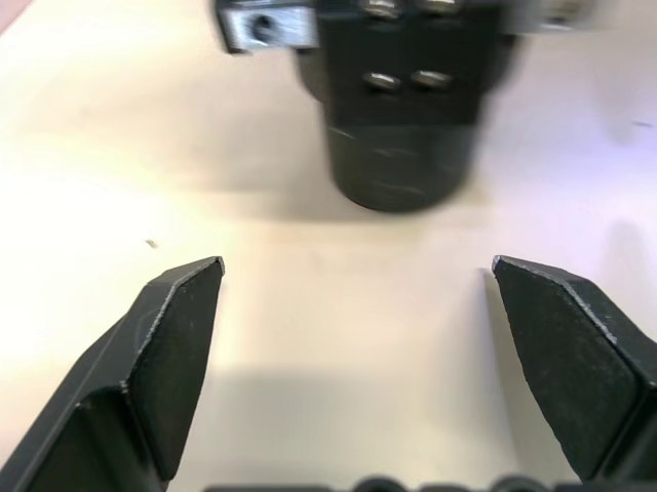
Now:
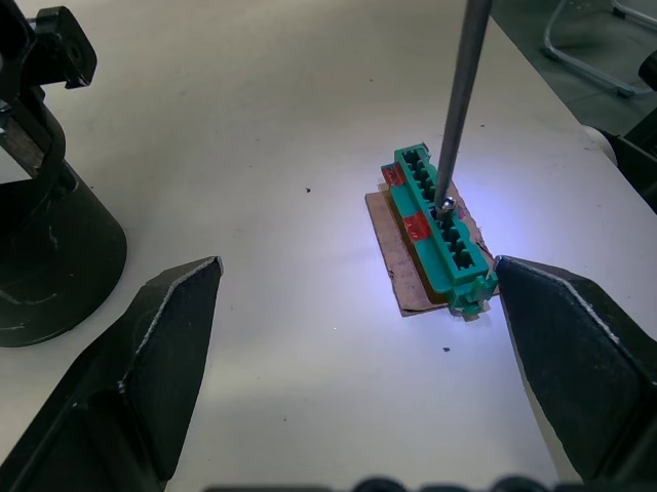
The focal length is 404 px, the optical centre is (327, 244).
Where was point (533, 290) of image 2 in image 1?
on the gripper
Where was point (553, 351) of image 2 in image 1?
on the gripper
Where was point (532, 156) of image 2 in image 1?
out of view
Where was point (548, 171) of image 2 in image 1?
out of view
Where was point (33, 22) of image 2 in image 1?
out of view
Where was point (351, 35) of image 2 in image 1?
out of view
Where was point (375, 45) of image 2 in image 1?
out of view
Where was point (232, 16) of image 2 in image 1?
out of view
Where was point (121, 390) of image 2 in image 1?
on the gripper
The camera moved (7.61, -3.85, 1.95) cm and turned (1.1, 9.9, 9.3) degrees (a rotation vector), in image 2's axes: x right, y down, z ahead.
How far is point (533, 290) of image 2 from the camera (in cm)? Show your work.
Same point in image 1: it moves with the camera, so can't triangulate
Depth by eye ≈ 8.0 cm
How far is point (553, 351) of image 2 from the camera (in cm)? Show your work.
Same point in image 1: it moves with the camera, so can't triangulate
Depth by eye ≈ 7.5 cm
